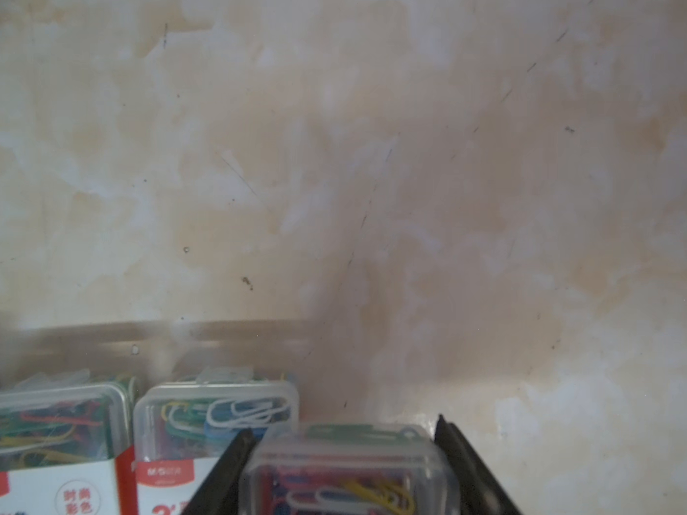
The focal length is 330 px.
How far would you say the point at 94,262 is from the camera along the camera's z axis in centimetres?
12.3

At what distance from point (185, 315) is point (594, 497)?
0.596 ft

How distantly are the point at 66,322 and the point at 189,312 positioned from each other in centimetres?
4.6

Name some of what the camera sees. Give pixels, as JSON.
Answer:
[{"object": "sixth paper clip case", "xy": [350, 488]}]

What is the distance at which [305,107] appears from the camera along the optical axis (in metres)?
0.122

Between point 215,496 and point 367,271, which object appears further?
point 367,271

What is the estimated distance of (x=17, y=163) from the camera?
12.0cm

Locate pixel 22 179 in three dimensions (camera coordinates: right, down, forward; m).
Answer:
(-0.117, -0.026, 0.120)

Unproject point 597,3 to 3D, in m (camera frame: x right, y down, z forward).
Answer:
(0.096, -0.089, 0.124)

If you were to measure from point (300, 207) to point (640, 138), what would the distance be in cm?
13.5

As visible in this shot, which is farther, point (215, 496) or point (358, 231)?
point (358, 231)

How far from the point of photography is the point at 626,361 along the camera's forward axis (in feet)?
0.439

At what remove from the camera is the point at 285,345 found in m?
0.127

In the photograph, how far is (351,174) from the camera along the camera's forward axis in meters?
0.124

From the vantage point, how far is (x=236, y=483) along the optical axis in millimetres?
76

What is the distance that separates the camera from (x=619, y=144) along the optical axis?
0.128 metres

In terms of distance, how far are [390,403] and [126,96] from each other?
0.478ft
